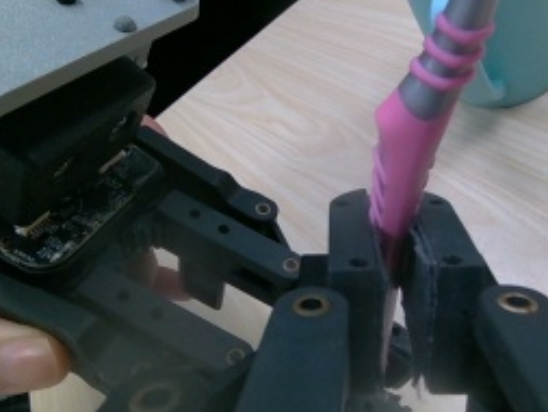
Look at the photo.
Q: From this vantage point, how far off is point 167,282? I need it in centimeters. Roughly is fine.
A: 19
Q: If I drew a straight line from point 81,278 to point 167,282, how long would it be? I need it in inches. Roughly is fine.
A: 2
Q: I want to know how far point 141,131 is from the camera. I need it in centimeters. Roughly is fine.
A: 16
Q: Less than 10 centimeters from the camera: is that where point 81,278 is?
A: No
